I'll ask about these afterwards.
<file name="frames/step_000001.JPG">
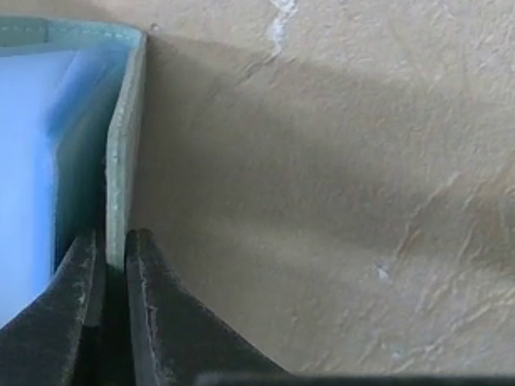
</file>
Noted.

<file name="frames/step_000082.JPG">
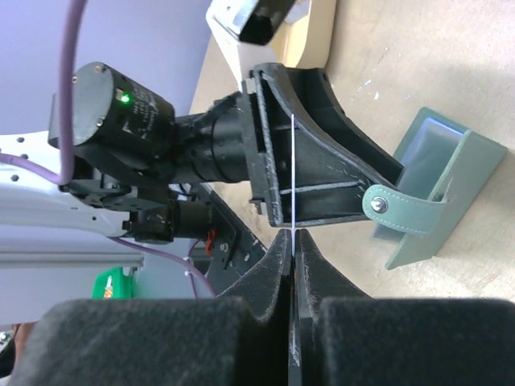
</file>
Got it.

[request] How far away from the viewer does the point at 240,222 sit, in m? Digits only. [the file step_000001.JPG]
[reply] 0.186
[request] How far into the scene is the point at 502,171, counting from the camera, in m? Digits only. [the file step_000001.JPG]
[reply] 0.153
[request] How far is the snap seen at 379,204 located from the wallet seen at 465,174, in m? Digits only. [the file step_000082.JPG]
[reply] 0.070
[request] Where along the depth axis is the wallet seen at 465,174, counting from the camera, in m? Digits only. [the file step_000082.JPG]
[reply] 0.213
